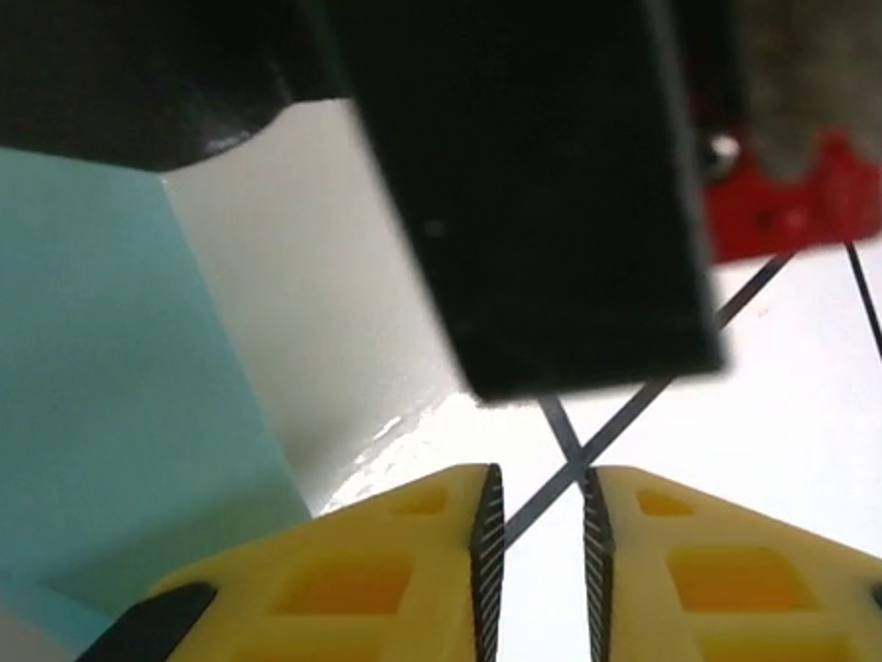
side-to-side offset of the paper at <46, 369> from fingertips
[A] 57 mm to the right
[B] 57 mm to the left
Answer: [B]
